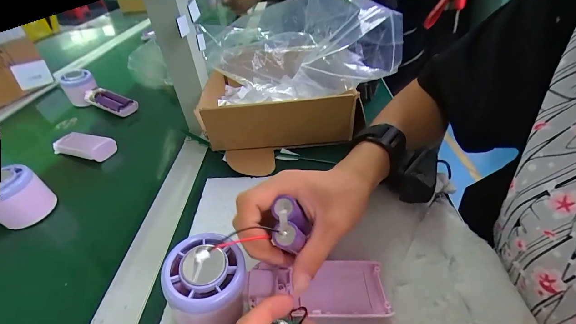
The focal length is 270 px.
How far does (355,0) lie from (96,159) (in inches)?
16.59

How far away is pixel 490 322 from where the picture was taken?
0.655ft

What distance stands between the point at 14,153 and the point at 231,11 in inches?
33.71

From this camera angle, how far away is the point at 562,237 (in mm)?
192

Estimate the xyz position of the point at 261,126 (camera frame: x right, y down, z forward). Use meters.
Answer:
(-0.035, -0.048, 0.363)

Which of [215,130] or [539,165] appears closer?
[539,165]

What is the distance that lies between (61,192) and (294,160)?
0.541 m

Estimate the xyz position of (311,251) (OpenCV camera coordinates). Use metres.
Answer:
(0.017, 0.064, 0.194)

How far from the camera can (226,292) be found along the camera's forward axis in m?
0.180

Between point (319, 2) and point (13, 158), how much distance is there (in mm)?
830

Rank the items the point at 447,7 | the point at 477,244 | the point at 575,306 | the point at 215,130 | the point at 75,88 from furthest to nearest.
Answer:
the point at 447,7, the point at 75,88, the point at 215,130, the point at 477,244, the point at 575,306

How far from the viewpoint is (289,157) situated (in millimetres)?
372

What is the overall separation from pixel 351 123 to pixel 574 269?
0.803ft

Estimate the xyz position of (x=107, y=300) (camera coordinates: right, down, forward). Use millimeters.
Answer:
(-161, 123, 240)

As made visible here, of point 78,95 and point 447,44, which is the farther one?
point 447,44

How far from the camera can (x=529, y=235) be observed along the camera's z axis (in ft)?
0.674

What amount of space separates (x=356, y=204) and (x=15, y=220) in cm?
37.7

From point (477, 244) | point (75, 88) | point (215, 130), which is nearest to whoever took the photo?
point (477, 244)

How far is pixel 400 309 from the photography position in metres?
0.212

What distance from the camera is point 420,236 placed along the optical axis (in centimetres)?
25.8

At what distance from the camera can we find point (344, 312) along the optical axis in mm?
198

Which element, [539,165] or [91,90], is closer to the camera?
[539,165]

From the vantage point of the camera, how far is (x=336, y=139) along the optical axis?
383 millimetres
